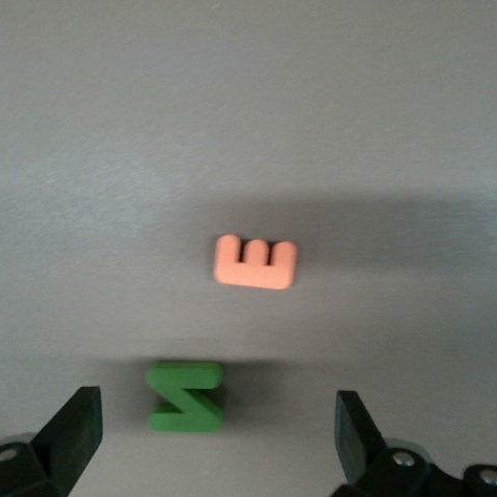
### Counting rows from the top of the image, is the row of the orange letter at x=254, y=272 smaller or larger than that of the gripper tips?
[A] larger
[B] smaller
B

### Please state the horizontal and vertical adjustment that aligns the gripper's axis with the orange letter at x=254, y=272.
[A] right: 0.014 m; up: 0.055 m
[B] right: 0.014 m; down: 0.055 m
A

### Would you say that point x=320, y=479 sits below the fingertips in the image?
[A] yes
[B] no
A

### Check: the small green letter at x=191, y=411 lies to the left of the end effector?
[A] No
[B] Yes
B

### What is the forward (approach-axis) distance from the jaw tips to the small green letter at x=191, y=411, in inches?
0.4 in.

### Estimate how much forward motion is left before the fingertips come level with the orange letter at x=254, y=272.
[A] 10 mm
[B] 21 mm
A

